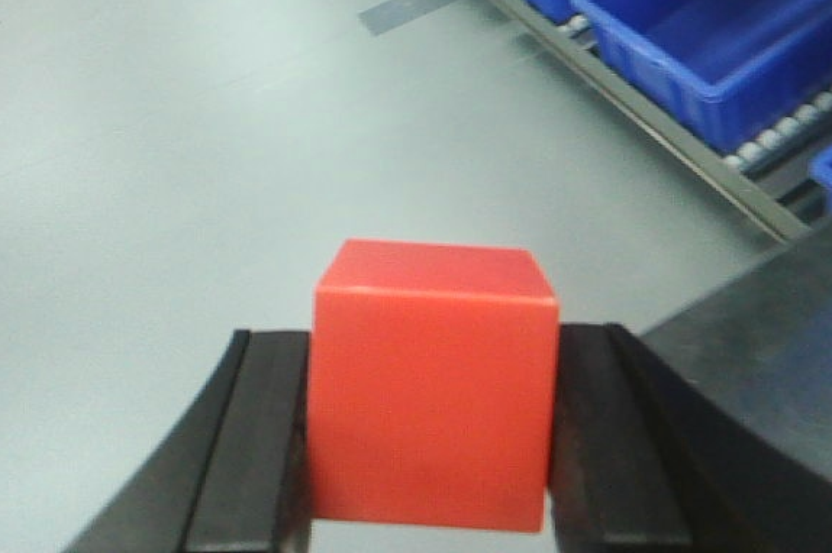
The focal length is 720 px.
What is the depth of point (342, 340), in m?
0.102
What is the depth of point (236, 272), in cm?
131.0
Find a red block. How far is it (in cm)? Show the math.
Position in the image: (434, 346)
Opposite edges: (422, 524), (440, 247)
Apparent size = sqrt((440 - 422)^2 + (524 - 247)^2) = 278 px
Physical size: about 4.2 cm
Depth = focal length * physical size / apparent size = 720 * 4.2 / 278 = 10.9 cm
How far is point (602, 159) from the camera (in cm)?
130.1
